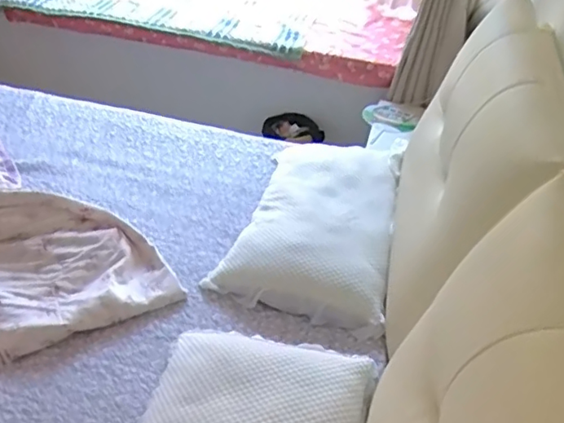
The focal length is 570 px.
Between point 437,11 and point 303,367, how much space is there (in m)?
1.451

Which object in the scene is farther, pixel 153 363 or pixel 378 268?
pixel 378 268

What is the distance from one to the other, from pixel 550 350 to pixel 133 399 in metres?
0.839

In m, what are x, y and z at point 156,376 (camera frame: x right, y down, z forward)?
(-0.272, 0.356, 1.211)

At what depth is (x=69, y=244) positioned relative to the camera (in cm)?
139.0

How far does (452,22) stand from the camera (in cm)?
209.2

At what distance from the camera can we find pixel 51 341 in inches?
48.86

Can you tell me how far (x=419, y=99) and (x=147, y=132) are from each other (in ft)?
3.546

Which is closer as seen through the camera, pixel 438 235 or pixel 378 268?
pixel 438 235

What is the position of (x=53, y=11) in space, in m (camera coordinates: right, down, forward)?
(-0.990, -0.865, 2.420)

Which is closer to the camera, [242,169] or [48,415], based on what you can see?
[48,415]

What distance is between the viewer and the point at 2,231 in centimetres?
140.2

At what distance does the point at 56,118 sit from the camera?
1885mm

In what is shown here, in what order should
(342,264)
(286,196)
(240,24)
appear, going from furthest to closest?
(240,24)
(286,196)
(342,264)

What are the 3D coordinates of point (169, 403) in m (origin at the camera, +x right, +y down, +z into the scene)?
(-0.217, 0.370, 1.080)

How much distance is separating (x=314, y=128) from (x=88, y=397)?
159.9 centimetres

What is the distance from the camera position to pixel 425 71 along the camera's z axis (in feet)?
7.251

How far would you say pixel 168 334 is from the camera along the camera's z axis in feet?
4.258

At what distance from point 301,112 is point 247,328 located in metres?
1.345

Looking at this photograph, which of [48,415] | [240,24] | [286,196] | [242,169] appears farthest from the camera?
[240,24]

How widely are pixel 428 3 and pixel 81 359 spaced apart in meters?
1.644

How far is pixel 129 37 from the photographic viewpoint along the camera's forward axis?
2.343 m

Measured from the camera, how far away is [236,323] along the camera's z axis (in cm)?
134.4
